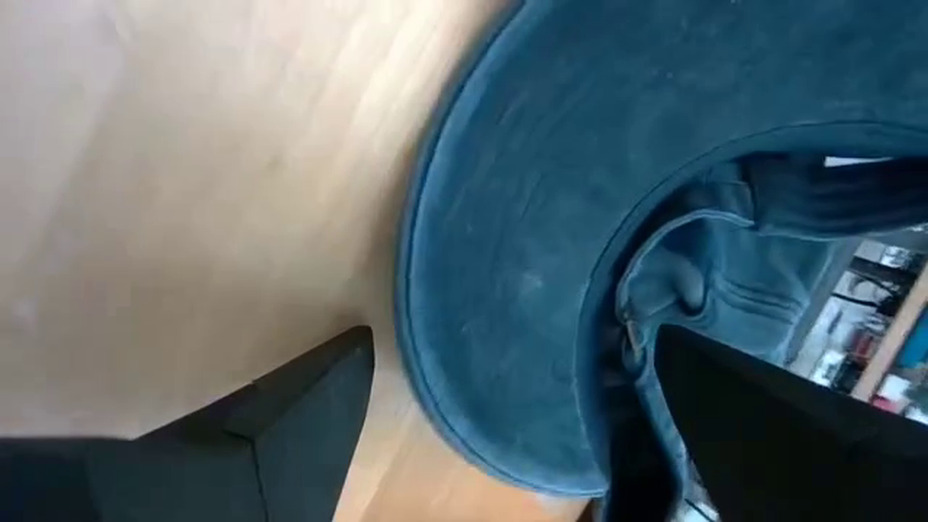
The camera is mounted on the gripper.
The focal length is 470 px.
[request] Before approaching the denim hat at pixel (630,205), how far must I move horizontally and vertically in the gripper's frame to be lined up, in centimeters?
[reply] 3.8 centimeters to the right; 2.3 centimeters up
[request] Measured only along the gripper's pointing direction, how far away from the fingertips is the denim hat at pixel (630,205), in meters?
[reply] 0.039 meters
